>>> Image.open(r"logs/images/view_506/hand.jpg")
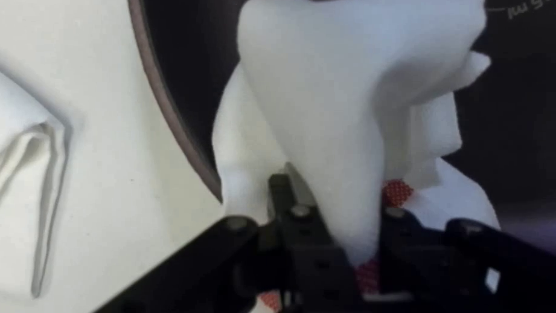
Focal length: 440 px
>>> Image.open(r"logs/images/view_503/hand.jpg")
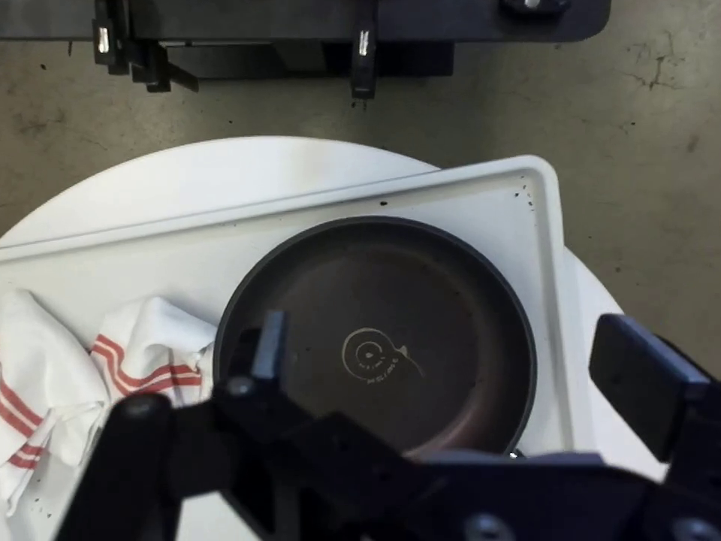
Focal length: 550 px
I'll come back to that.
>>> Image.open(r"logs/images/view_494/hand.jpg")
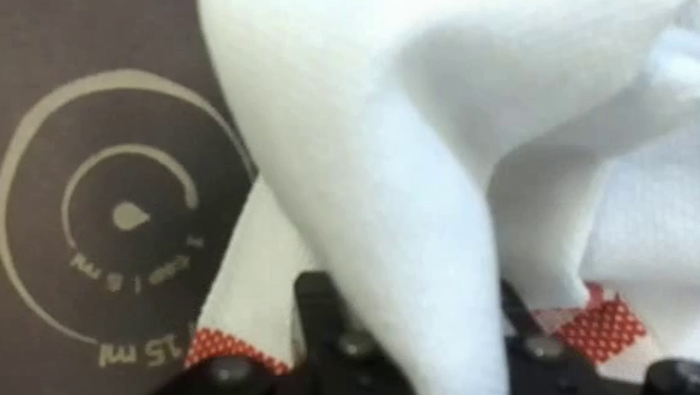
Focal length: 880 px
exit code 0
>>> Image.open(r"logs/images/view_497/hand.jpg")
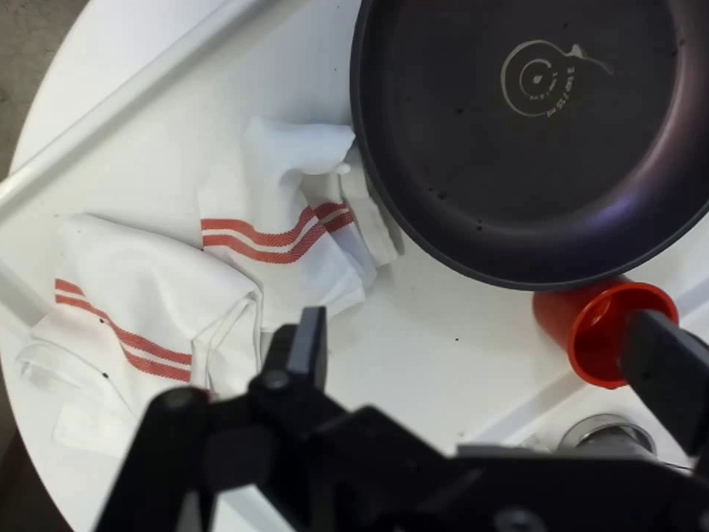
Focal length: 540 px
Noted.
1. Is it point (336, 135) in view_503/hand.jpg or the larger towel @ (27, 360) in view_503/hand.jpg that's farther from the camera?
Point (336, 135) in view_503/hand.jpg.
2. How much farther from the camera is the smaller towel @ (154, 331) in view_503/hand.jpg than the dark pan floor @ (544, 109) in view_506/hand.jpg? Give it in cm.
29.6 cm.
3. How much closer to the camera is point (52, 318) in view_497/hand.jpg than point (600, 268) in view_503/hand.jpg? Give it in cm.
90.2 cm.
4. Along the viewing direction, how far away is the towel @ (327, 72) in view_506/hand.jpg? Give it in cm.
~11.8 cm.
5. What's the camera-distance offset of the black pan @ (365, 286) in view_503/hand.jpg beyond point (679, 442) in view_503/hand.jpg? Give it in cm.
~47.4 cm.
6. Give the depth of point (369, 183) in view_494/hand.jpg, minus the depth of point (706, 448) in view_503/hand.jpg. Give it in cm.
2.3 cm.
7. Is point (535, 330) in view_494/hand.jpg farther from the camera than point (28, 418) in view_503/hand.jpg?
Nope.
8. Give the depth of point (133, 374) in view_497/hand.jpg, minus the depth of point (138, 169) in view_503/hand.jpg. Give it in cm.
-11.0 cm.
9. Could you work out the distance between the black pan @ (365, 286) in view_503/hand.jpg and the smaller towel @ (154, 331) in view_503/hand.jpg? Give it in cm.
~21.1 cm.
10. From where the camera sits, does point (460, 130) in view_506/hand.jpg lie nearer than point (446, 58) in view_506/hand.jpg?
Nope.
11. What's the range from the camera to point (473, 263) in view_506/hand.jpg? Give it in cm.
~12.2 cm.
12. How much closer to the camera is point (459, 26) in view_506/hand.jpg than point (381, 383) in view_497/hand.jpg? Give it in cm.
37.0 cm.
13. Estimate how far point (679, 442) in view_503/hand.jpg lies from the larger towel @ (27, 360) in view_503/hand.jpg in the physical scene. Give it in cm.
~60.6 cm.
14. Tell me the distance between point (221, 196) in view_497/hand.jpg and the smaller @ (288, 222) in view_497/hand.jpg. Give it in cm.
~7.1 cm.
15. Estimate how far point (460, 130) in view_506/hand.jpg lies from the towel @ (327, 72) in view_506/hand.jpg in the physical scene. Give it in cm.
~12.4 cm.
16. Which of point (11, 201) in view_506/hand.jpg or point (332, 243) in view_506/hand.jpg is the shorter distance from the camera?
Point (332, 243) in view_506/hand.jpg.
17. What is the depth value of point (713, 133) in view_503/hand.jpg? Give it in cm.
~127.5 cm.
